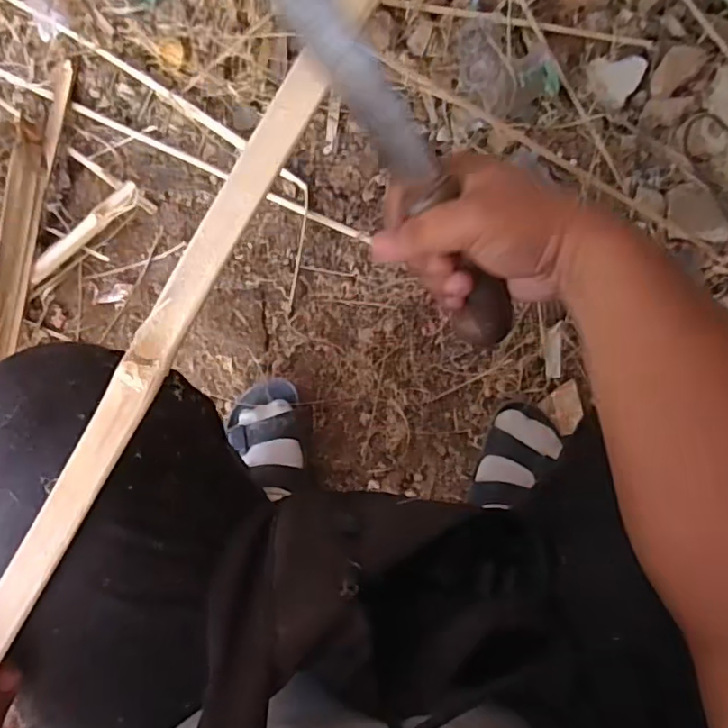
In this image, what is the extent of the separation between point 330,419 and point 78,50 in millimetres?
636

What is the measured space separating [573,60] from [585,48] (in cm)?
4.0

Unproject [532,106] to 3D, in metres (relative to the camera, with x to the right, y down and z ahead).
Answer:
(0.233, -0.348, 0.866)

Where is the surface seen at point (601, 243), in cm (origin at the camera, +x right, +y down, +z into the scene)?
(12.4, -5.9, 31.9)

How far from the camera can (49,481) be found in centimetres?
33.6

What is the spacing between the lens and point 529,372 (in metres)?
0.773

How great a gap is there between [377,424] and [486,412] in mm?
145

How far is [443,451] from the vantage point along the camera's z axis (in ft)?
2.518

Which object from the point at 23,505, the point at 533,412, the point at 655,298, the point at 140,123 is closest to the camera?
the point at 655,298

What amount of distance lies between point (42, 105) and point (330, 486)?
2.284ft

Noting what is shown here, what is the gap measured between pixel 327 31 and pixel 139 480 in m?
0.272

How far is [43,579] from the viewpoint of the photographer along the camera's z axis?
316 millimetres

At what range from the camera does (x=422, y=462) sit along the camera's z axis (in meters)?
0.762

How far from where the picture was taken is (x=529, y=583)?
0.363m

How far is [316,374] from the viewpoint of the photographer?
800 mm

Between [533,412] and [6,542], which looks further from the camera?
[533,412]

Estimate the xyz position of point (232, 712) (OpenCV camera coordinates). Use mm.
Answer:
(-56, 149, 232)

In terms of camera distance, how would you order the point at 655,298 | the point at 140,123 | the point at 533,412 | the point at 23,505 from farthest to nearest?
the point at 140,123
the point at 533,412
the point at 23,505
the point at 655,298

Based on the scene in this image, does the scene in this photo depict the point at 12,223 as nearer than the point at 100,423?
No

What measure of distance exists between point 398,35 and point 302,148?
0.204 metres

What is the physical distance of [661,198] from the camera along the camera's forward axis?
0.823 m

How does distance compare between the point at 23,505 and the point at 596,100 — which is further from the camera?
the point at 596,100

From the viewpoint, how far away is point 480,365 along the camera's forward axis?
798 mm
